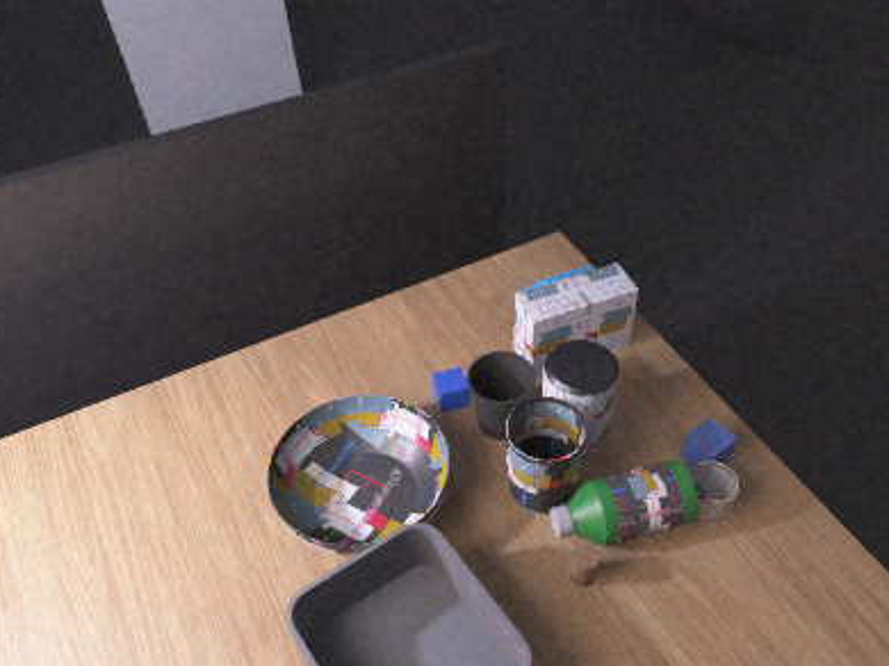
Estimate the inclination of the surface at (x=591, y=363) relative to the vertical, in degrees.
Around 90 degrees.
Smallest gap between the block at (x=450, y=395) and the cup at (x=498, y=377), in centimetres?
Around 1.1 cm.
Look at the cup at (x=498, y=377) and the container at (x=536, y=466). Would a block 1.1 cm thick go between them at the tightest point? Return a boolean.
True
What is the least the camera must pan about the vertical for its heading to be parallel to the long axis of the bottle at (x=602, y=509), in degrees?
Around 80 degrees.
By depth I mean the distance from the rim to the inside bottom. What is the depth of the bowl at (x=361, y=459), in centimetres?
Around 5.3 cm.
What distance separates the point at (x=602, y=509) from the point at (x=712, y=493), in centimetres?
Around 14.5 cm.
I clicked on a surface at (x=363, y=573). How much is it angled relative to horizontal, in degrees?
Around 90 degrees.
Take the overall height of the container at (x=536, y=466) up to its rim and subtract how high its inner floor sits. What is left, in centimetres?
Around 9.7 cm.
